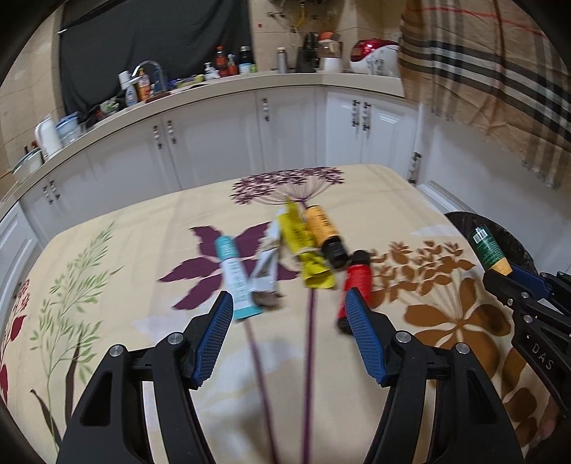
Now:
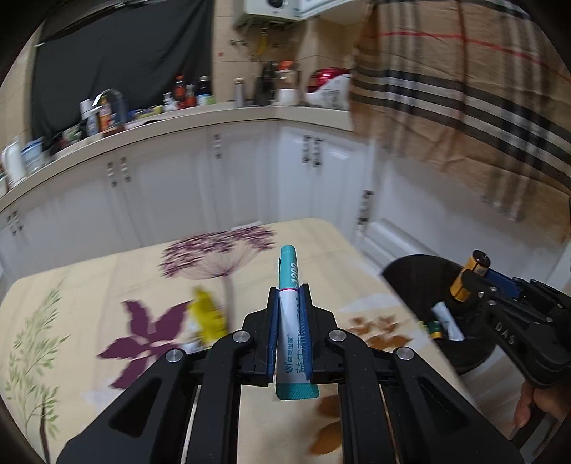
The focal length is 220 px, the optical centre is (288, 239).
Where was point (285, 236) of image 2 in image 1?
[352, 175]
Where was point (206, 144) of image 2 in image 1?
[254, 106]
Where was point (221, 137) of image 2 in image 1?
[268, 101]
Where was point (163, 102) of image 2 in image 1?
[204, 71]
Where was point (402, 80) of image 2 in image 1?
[447, 50]
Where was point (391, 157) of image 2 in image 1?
[440, 120]
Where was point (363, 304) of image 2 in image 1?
[432, 231]
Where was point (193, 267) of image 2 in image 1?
[266, 196]
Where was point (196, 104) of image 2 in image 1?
[239, 72]
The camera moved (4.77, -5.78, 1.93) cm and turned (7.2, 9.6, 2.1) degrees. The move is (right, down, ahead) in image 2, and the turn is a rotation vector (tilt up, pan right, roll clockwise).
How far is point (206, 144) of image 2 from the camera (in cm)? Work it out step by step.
Match in image 1: (254, 106)
Lens distortion: too large to triangulate
Depth by eye ≈ 88.3 cm
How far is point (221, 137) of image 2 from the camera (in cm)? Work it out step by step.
Match in image 1: (268, 101)
Lens distortion: too large to triangulate
Depth by eye ≈ 90.1 cm
